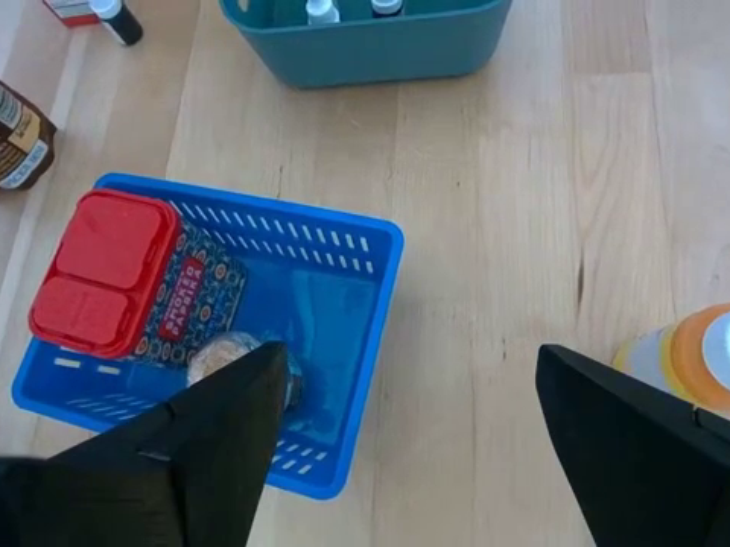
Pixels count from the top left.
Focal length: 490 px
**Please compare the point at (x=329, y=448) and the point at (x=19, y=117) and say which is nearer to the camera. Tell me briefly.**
The point at (x=329, y=448), it seems.

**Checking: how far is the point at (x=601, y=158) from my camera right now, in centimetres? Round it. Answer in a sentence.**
Its depth is about 26 cm.

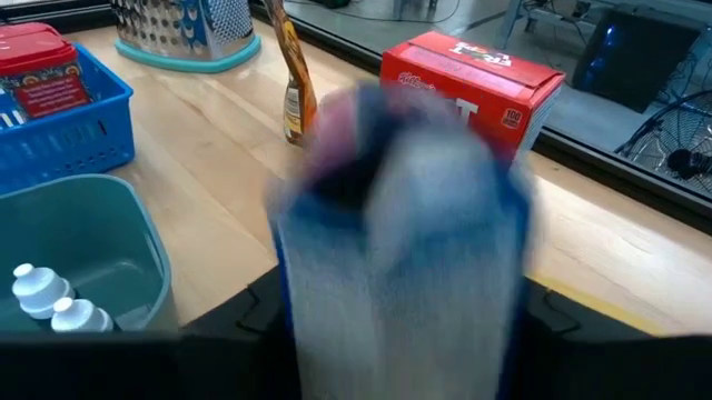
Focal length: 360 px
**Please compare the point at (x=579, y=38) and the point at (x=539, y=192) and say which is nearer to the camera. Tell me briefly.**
The point at (x=539, y=192), it seems.

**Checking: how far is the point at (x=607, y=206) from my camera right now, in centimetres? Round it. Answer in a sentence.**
Its depth is about 28 cm.

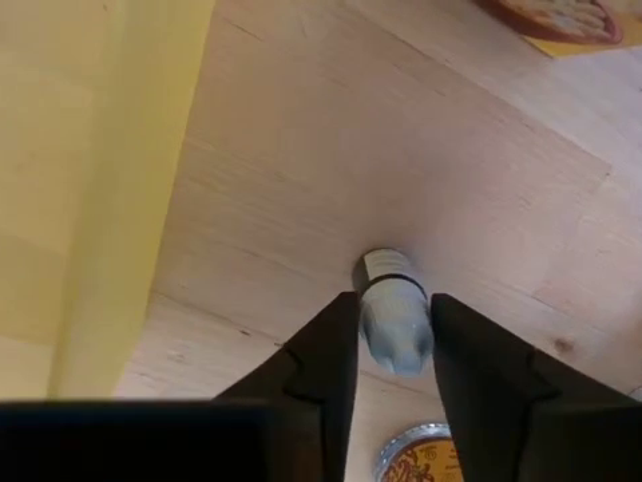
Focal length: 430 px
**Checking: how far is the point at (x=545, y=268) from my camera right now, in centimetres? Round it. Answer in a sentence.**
Its depth is about 13 cm.

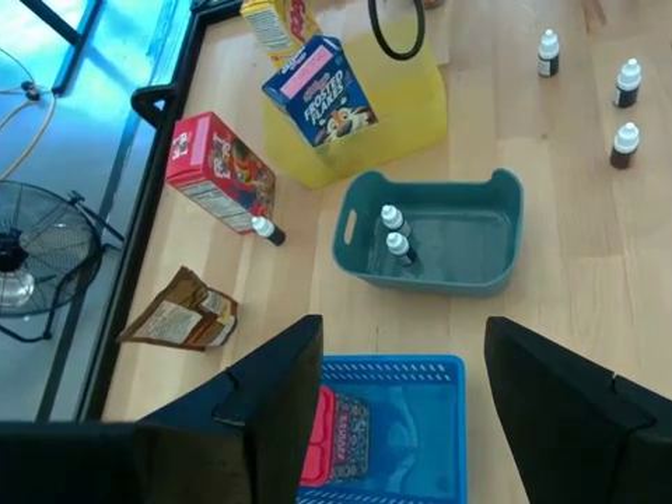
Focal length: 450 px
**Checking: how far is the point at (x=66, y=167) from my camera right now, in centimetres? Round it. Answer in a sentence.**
Its depth is about 234 cm.

